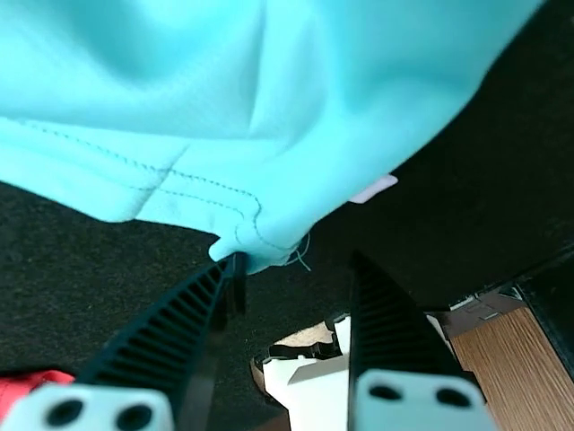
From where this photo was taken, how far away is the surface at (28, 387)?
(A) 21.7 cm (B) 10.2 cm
(A) 21.7 cm
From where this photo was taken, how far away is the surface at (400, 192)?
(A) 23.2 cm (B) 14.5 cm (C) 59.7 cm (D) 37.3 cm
(B) 14.5 cm
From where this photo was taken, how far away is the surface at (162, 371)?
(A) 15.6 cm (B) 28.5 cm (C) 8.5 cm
(C) 8.5 cm
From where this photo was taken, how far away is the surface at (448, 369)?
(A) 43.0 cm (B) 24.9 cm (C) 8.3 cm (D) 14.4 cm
(C) 8.3 cm
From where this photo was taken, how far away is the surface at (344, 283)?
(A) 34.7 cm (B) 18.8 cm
(B) 18.8 cm
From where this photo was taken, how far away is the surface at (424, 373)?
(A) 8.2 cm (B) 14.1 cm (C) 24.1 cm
(A) 8.2 cm
